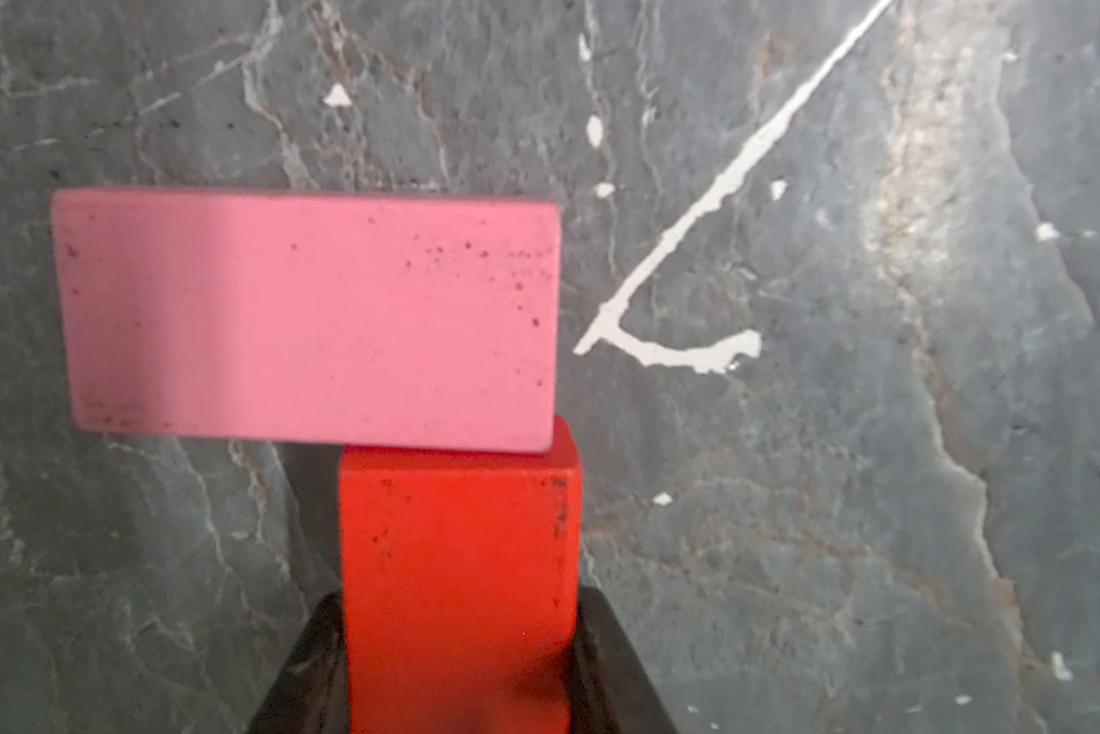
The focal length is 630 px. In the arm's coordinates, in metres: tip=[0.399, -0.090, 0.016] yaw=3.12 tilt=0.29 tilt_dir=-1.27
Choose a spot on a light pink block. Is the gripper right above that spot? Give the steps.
Light pink block: at (309, 316)
Going straight down, the gripper lands at: (464, 641)
Gap right in the image ≈ -0.017 m
Gap up in the image ≈ 0.050 m
Image right, in the arm's axes = (cos(yaw), sin(yaw)) = (cos(3.12), sin(3.12)) = (-1.000, 0.022)
Image up, in the arm's axes = (-sin(yaw), cos(yaw)) = (-0.022, -1.000)
Move = gap right × image right + gap up × image up = -0.017 × (-1.000, 0.022) + 0.050 × (-0.022, -1.000) = (0.016, -0.050) m
New position = tip + move = (0.399, -0.090) + (0.016, -0.050) = (0.415, -0.140) m
Distance to move = √(0.016² + (-0.050)²) = 0.052 m
Lined up (within 0.02 m)? 0.052 ≥ 0.02, so no
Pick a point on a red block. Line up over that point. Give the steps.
Red block: at (457, 527)
Going straight down, the gripper lands at: (464, 641)
Gap right in the image ≈ 0.001 m
Gap up in the image ≈ 0.027 m
Image right, in the arm's axes = (cos(yaw), sin(yaw)) = (cos(3.12), sin(3.12)) = (-1.000, 0.022)
Image up, in the arm's axes = (-sin(yaw), cos(yaw)) = (-0.022, -1.000)
Move = gap right × image right + gap up × image up = 0.001 × (-1.000, 0.022) + 0.027 × (-0.022, -1.000) = (-0.002, -0.027) m
New position = tip + move = (0.399, -0.090) + (-0.002, -0.027) = (0.397, -0.117) m
Distance to move = √((-0.002)² + (-0.027)²) = 0.027 m
Lined up before moving (within 0.02 m)? 0.027 ≥ 0.02, so no
